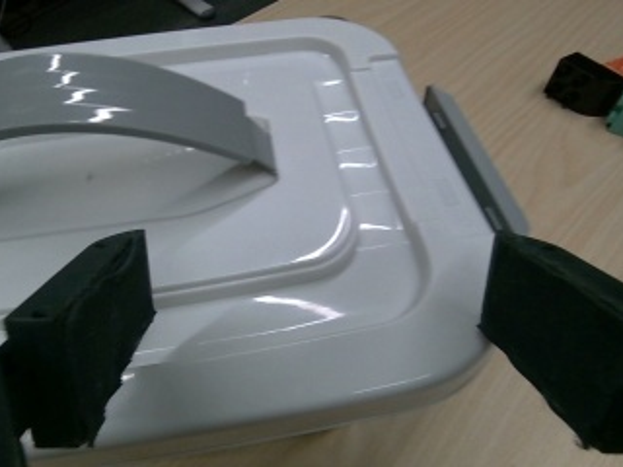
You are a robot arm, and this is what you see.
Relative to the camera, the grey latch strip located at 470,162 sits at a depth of 16.2 cm.
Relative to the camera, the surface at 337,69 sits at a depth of 18.5 cm.
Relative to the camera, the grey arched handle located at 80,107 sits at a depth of 10.8 cm.
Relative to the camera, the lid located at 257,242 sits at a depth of 12.6 cm.
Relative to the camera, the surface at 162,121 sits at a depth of 11.7 cm.
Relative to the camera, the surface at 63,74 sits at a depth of 11.2 cm.
